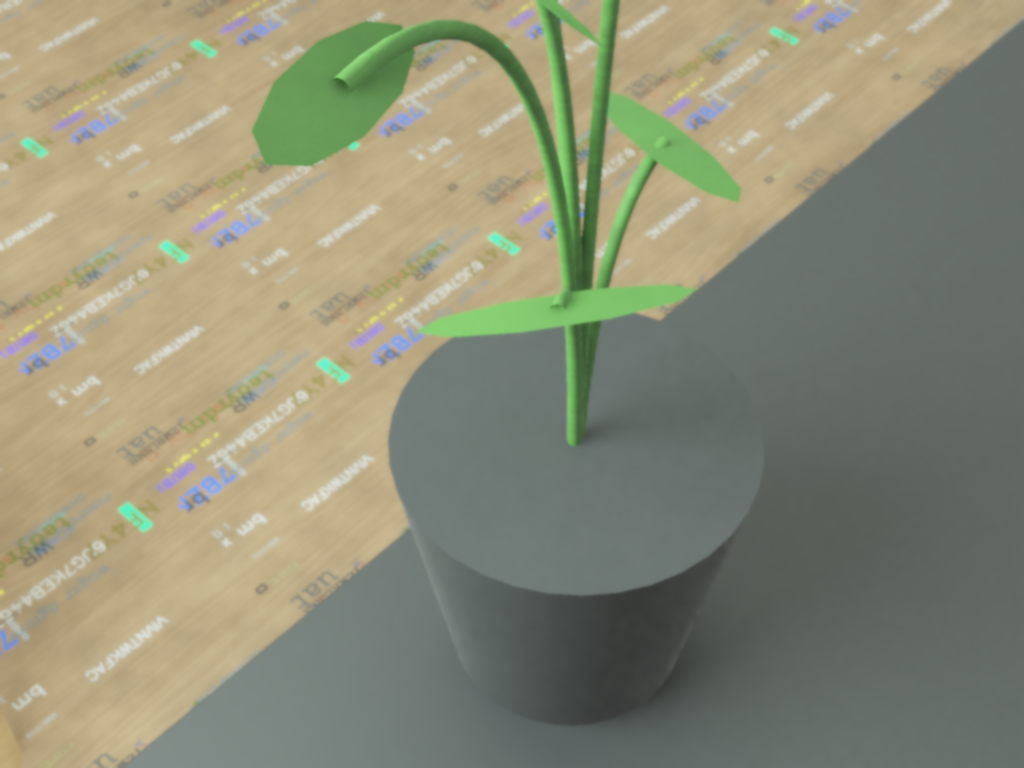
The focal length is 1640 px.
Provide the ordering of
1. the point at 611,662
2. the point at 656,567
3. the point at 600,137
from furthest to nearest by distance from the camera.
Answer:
the point at 611,662
the point at 656,567
the point at 600,137

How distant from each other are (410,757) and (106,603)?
3.199 feet

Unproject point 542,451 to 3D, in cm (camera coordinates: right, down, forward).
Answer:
(0.9, 2.1, 50.0)

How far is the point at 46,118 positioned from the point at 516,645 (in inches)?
61.10

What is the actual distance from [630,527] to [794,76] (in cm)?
156.0

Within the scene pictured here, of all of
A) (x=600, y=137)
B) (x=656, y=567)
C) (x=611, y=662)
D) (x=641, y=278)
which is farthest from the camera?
(x=641, y=278)

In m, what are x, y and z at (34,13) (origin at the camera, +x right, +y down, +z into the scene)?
(-0.593, -0.460, 2.040)

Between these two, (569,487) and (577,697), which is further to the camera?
(577,697)

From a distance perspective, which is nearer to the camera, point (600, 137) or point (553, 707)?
point (600, 137)

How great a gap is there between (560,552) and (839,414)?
209 mm

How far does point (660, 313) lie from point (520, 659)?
47.45 inches

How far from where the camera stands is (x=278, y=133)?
0.895 ft

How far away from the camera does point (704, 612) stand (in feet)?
1.918

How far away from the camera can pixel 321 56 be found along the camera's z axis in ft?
0.985

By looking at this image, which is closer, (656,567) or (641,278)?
(656,567)

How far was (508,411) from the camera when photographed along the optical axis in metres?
0.510

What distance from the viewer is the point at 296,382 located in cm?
163.6

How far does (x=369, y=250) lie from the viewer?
69.30 inches

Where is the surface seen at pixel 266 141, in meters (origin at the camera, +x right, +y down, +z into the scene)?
(-0.040, -0.040, 0.269)

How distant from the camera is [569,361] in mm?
468

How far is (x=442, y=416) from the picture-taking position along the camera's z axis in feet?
1.670

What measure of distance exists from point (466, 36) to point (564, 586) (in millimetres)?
191

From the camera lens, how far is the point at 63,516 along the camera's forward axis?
1526 mm
